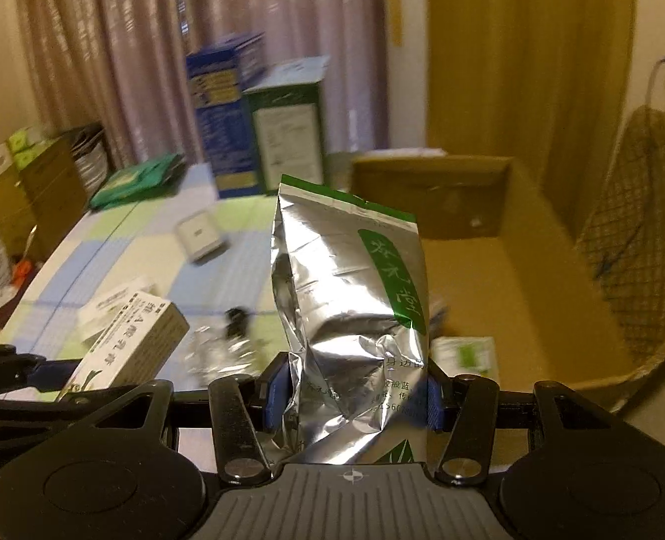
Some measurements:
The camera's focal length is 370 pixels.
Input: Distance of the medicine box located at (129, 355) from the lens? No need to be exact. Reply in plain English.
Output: Roughly 172 millimeters.
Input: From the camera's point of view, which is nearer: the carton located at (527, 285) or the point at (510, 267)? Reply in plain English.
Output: the carton located at (527, 285)
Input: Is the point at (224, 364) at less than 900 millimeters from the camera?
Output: Yes.
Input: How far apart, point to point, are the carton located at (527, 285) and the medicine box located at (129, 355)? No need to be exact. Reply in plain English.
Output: It comes to 406 millimeters.
